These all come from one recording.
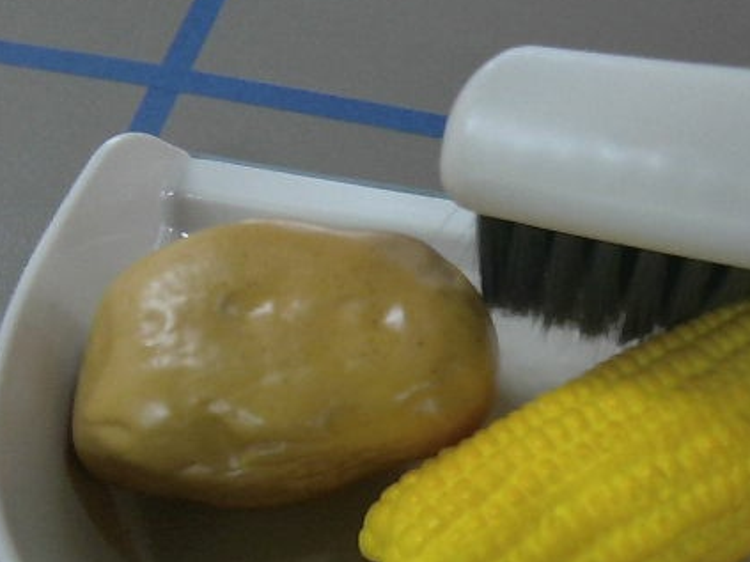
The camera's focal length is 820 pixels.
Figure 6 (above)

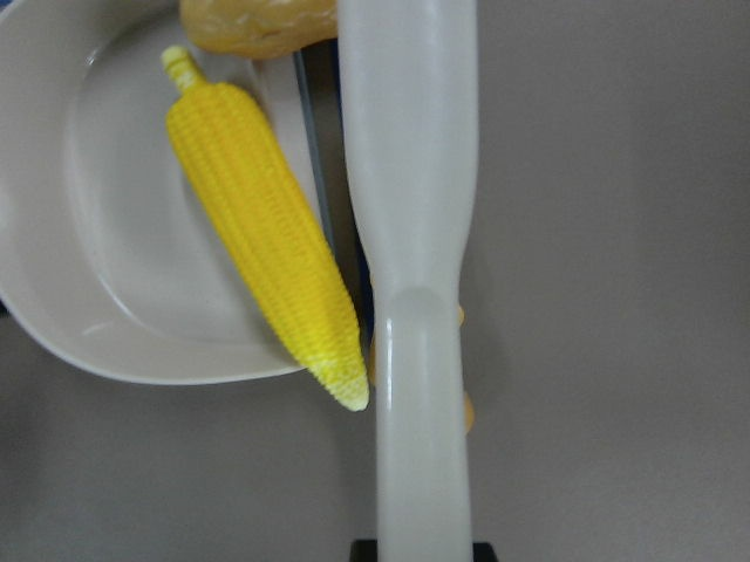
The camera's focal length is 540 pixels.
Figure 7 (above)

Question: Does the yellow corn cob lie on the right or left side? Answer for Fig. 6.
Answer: Right.

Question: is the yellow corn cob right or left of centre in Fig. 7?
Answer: Left.

